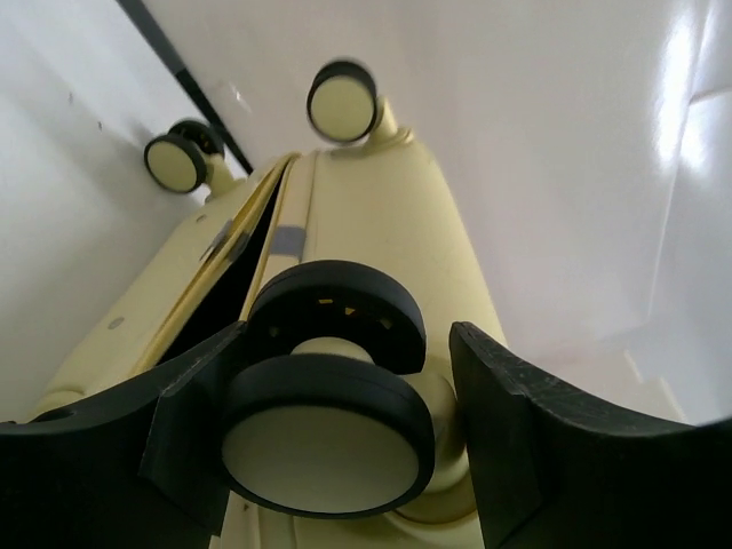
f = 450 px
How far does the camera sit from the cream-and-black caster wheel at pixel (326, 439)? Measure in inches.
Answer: Depth: 3.9 inches.
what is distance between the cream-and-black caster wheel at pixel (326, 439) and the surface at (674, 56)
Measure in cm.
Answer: Best guess: 65.9 centimeters.
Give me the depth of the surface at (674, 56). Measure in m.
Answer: Looks like 0.535 meters.
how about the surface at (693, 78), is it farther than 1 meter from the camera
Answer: No.
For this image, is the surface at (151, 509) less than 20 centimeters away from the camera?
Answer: Yes.
